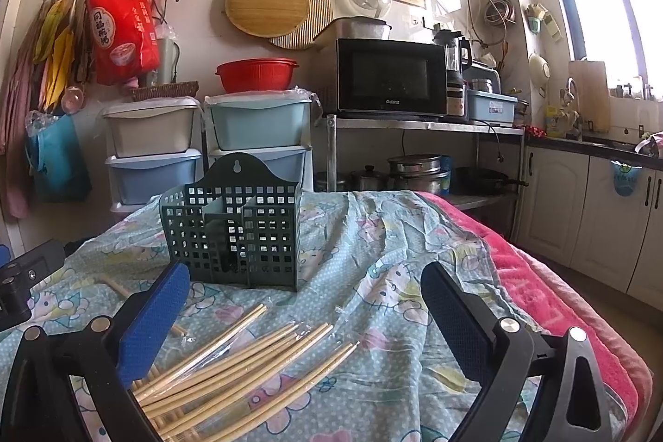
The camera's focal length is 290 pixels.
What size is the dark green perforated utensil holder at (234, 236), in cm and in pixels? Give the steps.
Physical span ≈ 17.6 cm
Opposite edges: (227, 284), (229, 153)
Span in pixels = √((229 − 227)² + (284 − 153)²) = 131 px
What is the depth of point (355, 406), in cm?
16.1
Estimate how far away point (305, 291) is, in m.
0.317
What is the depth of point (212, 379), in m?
0.182
